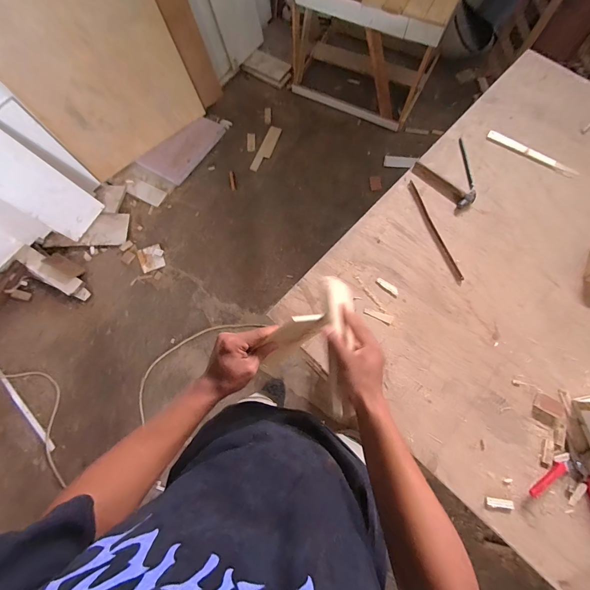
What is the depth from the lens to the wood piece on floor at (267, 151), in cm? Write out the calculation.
Edge pixels: (276, 127), (254, 172)
Actual size across the line of sight: about 29.5 cm
Apparent size = sqrt((276 - 254)^2 + (172 - 127)^2) = 50 px
Focal length: about 300 px
Distance = focal length * actual size / apparent size = 300 * 29.5 / 50 = 177.0 cm
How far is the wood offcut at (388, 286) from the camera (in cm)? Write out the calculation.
Edge pixels: (376, 280), (398, 294)
Actual size across the line of sight: about 6.7 cm
Apparent size = sqrt((398 - 376)^2 + (294 - 280)^2) = 26 px
Distance = focal length * actual size / apparent size = 300 * 6.7 / 26 = 77.3 cm
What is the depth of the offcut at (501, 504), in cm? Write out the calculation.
Edge pixels: (484, 502), (514, 506)
Actual size across the line of sight: about 6.2 cm
Apparent size = sqrt((514 - 484)^2 + (506 - 502)^2) = 30 px
Distance = focal length * actual size / apparent size = 300 * 6.2 / 30 = 62.0 cm
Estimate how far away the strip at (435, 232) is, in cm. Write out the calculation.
Edge pixels: (408, 182), (462, 282)
Actual size across the line of sight: about 29.8 cm
Apparent size = sqrt((462 - 408)^2 + (282 - 182)^2) = 114 px
Distance = focal length * actual size / apparent size = 300 * 29.8 / 114 = 78.4 cm
